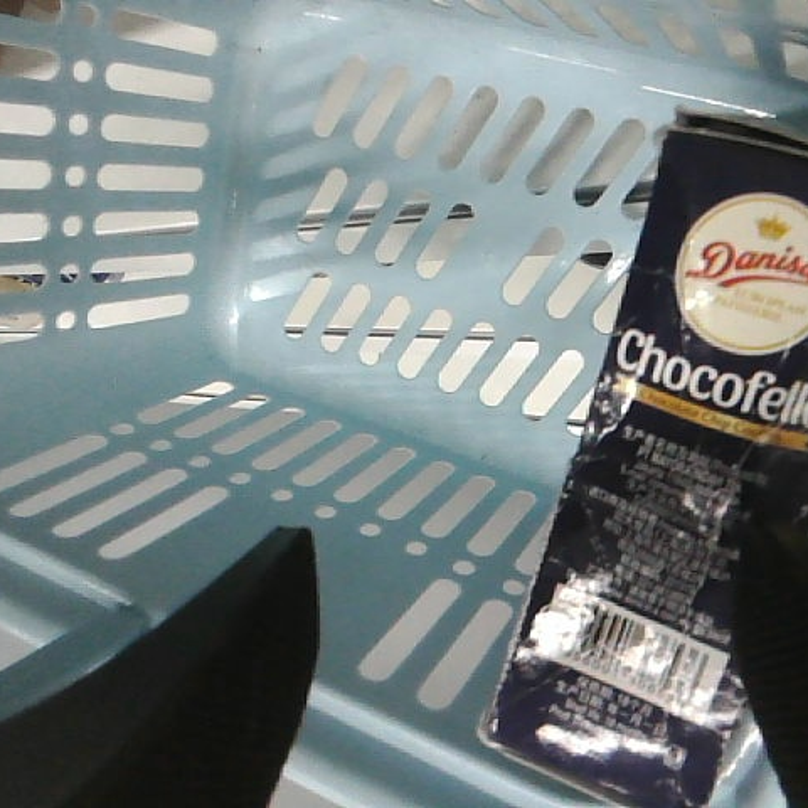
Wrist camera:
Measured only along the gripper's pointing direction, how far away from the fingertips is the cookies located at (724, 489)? Approximately 1.1 centimetres.
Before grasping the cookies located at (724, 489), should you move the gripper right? yes
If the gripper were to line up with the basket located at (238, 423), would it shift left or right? Easy: left.
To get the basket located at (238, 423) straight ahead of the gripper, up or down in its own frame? It's down.
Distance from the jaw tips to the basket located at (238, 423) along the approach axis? Looks like 18.3 centimetres.
